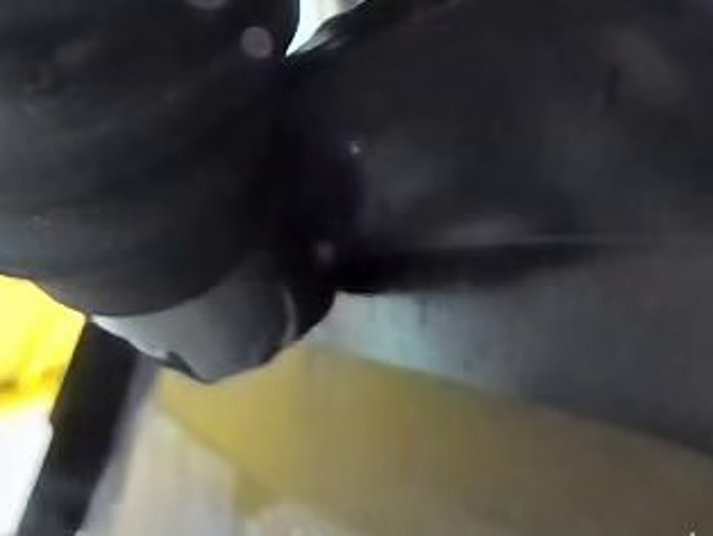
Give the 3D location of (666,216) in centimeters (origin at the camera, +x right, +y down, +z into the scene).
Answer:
(3.3, -0.5, 7.3)

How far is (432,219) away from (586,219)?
0.020 m

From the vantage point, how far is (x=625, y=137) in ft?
0.230

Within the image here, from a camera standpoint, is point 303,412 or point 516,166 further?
point 303,412

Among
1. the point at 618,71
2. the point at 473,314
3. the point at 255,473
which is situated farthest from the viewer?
the point at 255,473

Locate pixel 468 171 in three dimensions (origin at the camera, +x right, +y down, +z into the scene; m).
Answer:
(0.014, -0.012, 0.084)

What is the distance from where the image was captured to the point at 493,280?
90 millimetres

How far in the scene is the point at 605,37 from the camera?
0.209ft

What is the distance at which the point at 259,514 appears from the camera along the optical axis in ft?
0.418

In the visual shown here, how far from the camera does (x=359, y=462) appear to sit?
0.359ft

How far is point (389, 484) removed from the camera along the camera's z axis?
0.344 feet

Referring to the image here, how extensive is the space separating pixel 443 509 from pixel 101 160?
2.54 inches

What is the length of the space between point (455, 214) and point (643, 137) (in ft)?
0.088

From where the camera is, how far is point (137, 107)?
7.0 centimetres

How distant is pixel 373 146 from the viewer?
0.281 feet

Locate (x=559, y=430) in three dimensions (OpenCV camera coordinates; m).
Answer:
(0.025, 0.020, 0.087)

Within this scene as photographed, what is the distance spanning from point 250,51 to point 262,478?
0.261 ft

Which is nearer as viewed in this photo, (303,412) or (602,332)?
(602,332)

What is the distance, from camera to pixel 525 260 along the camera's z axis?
3.41 inches

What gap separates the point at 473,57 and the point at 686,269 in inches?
1.27

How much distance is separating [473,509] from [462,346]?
0.071ft

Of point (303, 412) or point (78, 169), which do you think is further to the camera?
point (303, 412)

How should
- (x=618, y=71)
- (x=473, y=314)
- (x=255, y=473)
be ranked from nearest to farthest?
(x=618, y=71)
(x=473, y=314)
(x=255, y=473)
